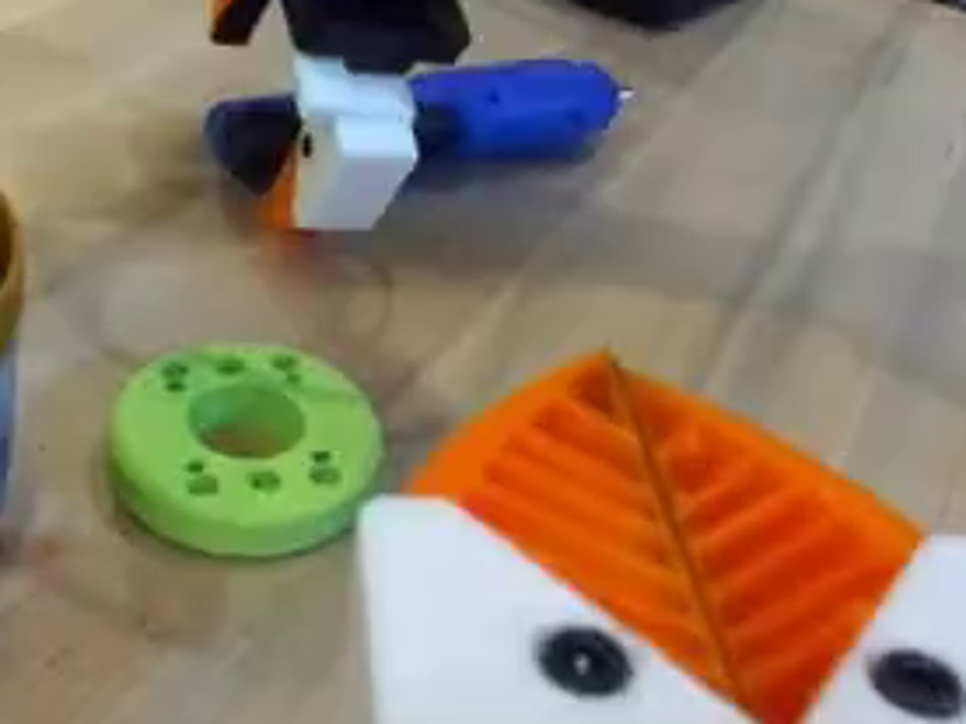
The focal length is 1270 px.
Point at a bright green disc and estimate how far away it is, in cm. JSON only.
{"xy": [250, 442], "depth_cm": 42.6}
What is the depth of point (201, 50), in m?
0.692
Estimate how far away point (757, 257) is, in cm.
57.6
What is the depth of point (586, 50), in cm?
74.8
